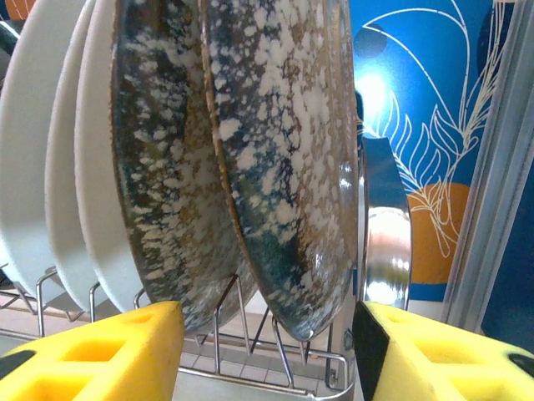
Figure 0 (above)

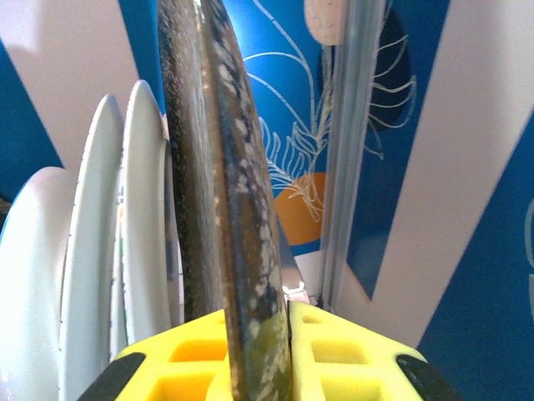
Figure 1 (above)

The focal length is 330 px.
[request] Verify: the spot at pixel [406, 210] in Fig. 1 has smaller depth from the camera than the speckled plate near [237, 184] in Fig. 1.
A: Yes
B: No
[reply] B
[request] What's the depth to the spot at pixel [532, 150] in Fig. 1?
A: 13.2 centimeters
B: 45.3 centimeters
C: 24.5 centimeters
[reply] C
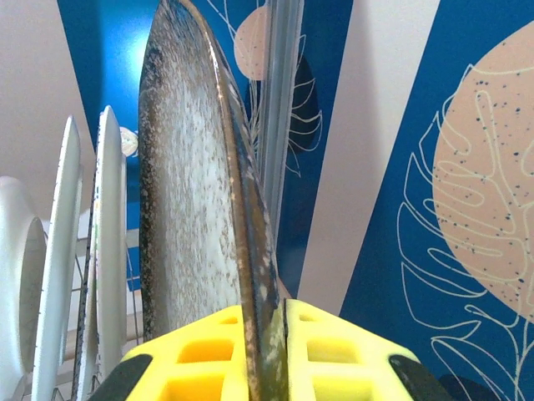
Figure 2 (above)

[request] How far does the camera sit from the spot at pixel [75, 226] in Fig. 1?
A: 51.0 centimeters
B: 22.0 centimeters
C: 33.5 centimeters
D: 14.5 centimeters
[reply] D
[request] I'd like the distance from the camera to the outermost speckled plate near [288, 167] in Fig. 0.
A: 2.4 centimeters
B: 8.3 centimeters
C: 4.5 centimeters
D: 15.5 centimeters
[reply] B
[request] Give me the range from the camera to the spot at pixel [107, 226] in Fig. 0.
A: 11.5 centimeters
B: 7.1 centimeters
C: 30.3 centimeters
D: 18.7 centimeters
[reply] A
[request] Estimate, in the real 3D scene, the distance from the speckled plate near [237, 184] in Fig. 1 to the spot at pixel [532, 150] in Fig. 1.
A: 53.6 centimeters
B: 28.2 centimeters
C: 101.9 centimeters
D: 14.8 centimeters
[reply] B
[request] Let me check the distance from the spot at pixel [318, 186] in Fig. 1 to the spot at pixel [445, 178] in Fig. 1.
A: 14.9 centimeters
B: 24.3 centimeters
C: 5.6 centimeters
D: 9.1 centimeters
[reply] B
